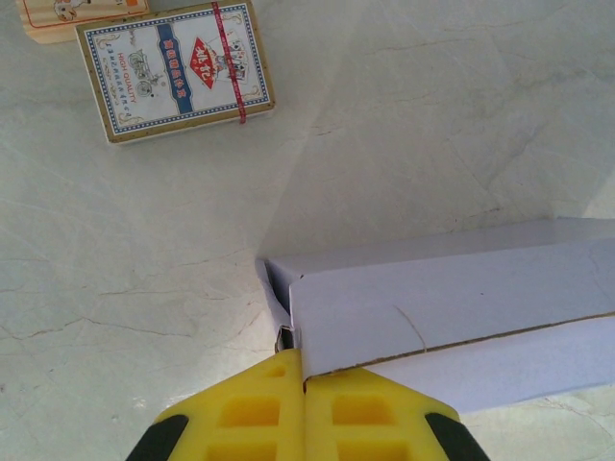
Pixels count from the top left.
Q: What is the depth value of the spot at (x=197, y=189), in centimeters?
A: About 21.5 centimeters from the camera.
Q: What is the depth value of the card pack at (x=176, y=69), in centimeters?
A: About 19.1 centimeters from the camera.
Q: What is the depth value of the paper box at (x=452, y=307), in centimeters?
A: About 8.9 centimeters from the camera.
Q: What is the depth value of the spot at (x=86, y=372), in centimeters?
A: About 21.0 centimeters from the camera.
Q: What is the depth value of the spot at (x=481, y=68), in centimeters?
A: About 24.0 centimeters from the camera.
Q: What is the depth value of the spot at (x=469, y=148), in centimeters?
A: About 24.2 centimeters from the camera.
